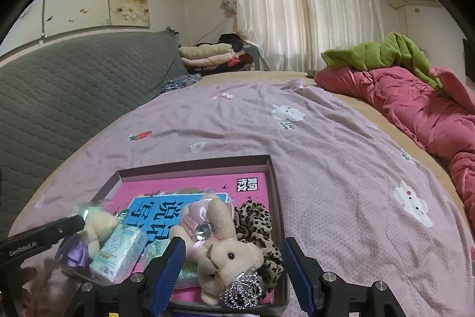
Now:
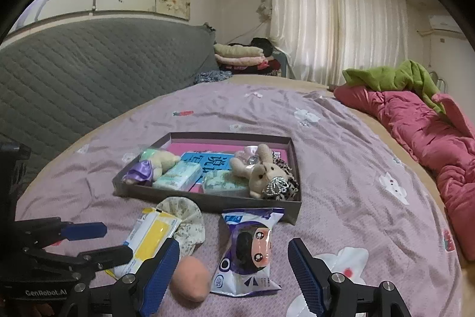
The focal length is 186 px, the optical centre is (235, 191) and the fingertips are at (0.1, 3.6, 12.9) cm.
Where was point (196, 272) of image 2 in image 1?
out of view
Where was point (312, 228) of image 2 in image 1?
out of view
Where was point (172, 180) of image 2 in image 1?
[106, 263]
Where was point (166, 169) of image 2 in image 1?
[103, 241]
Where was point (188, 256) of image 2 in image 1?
out of view
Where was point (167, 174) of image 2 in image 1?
[102, 251]
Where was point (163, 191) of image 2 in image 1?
[98, 283]
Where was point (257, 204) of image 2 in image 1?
[216, 310]
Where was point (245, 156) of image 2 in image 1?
[191, 223]
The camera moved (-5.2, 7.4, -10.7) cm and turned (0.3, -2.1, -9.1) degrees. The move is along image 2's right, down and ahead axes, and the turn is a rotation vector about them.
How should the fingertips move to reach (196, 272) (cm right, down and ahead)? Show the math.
Match in image 1: out of view, so can't triangulate
Depth: about 16.1 cm
Right of the camera: about -3.7 cm
Down from the camera: about 7.6 cm
Offset = (right, down, depth) - fingertips = (-3.7, 7.6, 16.1) - (0.1, 3.6, 12.9) = (-3.8, 4.0, 3.2) cm
Between the fingers? no
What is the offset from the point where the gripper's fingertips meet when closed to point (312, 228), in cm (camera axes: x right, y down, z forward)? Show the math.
Match in image 1: out of view, so can't triangulate
Depth: about 22.3 cm
Right of the camera: about 10.0 cm
Down from the camera: about 4.7 cm
Offset = (right, down, depth) - fingertips = (10.0, 4.7, 22.3) - (0.1, 3.6, 12.9) = (9.9, 1.1, 9.4) cm
Between the fingers? no
